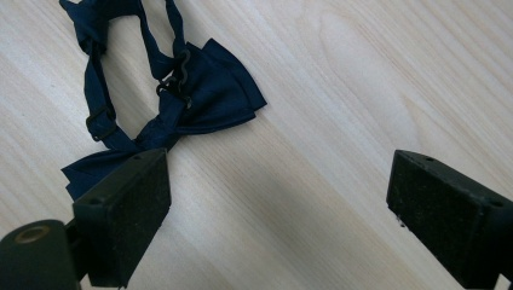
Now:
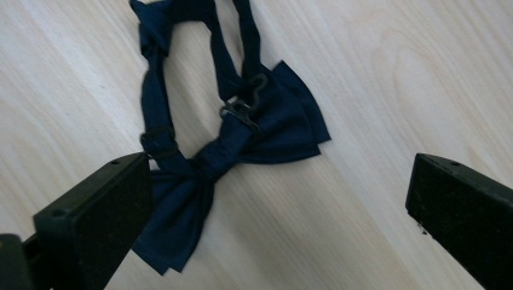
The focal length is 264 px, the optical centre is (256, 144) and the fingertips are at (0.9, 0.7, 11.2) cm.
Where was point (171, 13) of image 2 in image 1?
[100, 9]
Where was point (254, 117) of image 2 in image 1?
[191, 92]
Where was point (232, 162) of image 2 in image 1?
[173, 134]
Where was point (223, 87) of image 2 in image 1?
[154, 68]
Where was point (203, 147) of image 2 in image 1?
[146, 124]
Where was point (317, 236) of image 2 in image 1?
[269, 196]
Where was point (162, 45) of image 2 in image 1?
[96, 38]
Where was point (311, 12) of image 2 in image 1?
out of view
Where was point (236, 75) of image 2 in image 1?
[163, 55]
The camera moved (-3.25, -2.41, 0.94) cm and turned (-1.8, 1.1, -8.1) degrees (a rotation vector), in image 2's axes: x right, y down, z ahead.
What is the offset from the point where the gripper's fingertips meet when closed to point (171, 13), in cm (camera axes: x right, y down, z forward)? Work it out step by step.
Same point in image 1: (100, 9)
Lens distortion: small
With the camera's turn undone = (100, 9) rotated by (1.8, -1.1, 8.1) degrees = (112, -25)
Disparity in x = 112 - 171 = -59 px
Pixels from centre = 112 - 256 = -144 px
Depth = (focal length * move right - pixels from centre * move ahead) / disparity = (264 * (-3.25) - (-144) * 0.94) / (-59) = (-858 - (-135.36)) / (-59) = -722.64 / (-59) = 12.2 cm
Right of the camera = (x - centre x) * depth / focal length = (171 - 256) * 12.2 / 264 = -3.9 cm
Down from the camera = (y - centre y) * depth / focal length = (13 - 144) * 12.2 / 264 = -6.1 cm
From the fingertips = (right, down, depth) - fingertips = (-3.9, -6.1, 12.2) - (0.9, 0.7, 11.2) = (-4.8, -6.8, 1.0) cm
Would the fingertips close on that exact spot? no
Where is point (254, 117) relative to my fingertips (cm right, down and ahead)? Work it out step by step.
Same point in image 1: (191, 92)
Lens distortion: small
With the camera's turn undone = (191, 92) rotated by (1.8, -1.1, 8.1) degrees = (194, 74)
Disparity in x = 194 - 254 = -60 px
Pixels from centre = 194 - 256 = -62 px
Depth = (focal length * move right - pixels from centre * move ahead) / disparity = (264 * (-3.25) - (-62) * 0.94) / (-60) = (-858 - (-58.28)) / (-60) = -799.72 / (-60) = 13.3 cm
Right of the camera = (x - centre x) * depth / focal length = (254 - 256) * 13.3 / 264 = -0.1 cm
Down from the camera = (y - centre y) * depth / focal length = (117 - 144) * 13.3 / 264 = -1.4 cm
From the fingertips = (right, down, depth) - fingertips = (-0.1, -1.4, 13.3) - (0.9, 0.7, 11.2) = (-1.0, -2.1, 2.1) cm
Would the fingertips close on that exact spot? no
